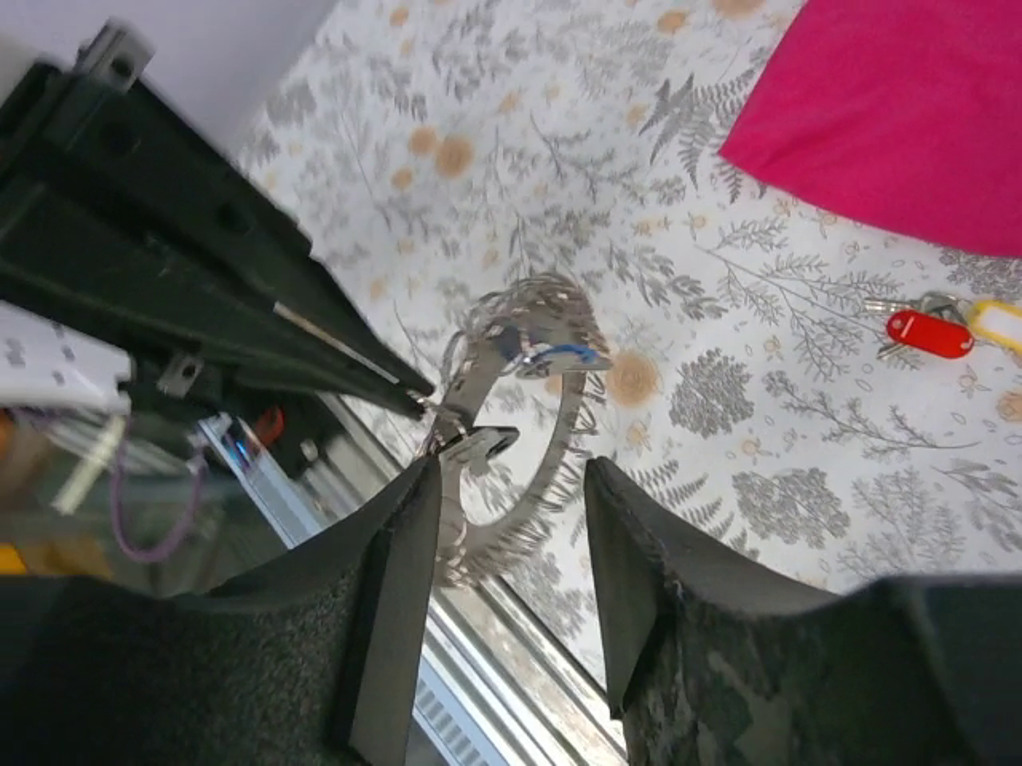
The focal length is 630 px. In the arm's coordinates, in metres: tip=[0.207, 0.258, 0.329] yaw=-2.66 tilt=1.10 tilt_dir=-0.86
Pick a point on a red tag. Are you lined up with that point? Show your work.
Red tag: at (946, 339)
Spot straight below the gripper: (702, 492)
Offset right in the picture ≈ 0.153 m
Offset up in the picture ≈ 0.092 m
Picture right, in the arm's axes = (cos(yaw), sin(yaw)) = (cos(-2.66), sin(-2.66)) = (-0.886, -0.463)
Picture up, in the arm's axes = (-sin(yaw), cos(yaw)) = (0.463, -0.886)
Move = offset right × picture right + offset up × picture up = 0.153 × (-0.886, -0.463) + 0.092 × (0.463, -0.886) = (-0.093, -0.152) m
Target = tip + move = (0.207, 0.258) + (-0.093, -0.152) = (0.114, 0.106) m
Length of the move = √((-0.093)² + (-0.152)²) = 0.178 m
Lined up (within 0.02 m)? 0.178 ≥ 0.02, so no
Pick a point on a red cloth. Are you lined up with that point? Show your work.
Red cloth: at (882, 115)
Spot straight below the gripper: (702, 492)
Offset right in the picture ≈ 0.131 m
Offset up in the picture ≈ 0.245 m
Picture right, in the arm's axes = (cos(yaw), sin(yaw)) = (cos(-2.66), sin(-2.66)) = (-0.886, -0.463)
Picture up, in the arm's axes = (-sin(yaw), cos(yaw)) = (0.463, -0.886)
Move = offset right × picture right + offset up × picture up = 0.131 × (-0.886, -0.463) + 0.245 × (0.463, -0.886) = (-0.003, -0.278) m
Target = tip + move = (0.207, 0.258) + (-0.003, -0.278) = (0.204, -0.020) m
Length of the move = √((-0.003)² + (-0.278)²) = 0.278 m
Lined up (within 0.02 m)? 0.278 ≥ 0.02, so no
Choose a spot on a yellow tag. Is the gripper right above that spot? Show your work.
Yellow tag: at (995, 319)
Spot straight below the gripper: (702, 492)
Offset right in the picture ≈ 0.181 m
Offset up in the picture ≈ 0.102 m
Picture right, in the arm's axes = (cos(yaw), sin(yaw)) = (cos(-2.66), sin(-2.66)) = (-0.886, -0.463)
Picture up, in the arm's axes = (-sin(yaw), cos(yaw)) = (0.463, -0.886)
Move = offset right × picture right + offset up × picture up = 0.181 × (-0.886, -0.463) + 0.102 × (0.463, -0.886) = (-0.113, -0.174) m
Target = tip + move = (0.207, 0.258) + (-0.113, -0.174) = (0.094, 0.084) m
Length of the move = √((-0.113)² + (-0.174)²) = 0.207 m
Lined up (within 0.02 m)? 0.207 ≥ 0.02, so no
